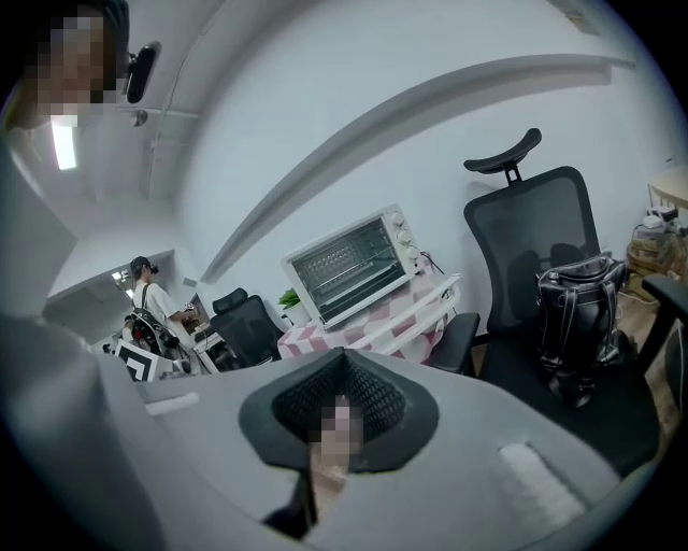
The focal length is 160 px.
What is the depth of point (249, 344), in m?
1.208
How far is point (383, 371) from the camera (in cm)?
7.6
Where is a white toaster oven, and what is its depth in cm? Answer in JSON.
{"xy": [357, 265], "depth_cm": 70.5}
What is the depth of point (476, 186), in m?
0.592
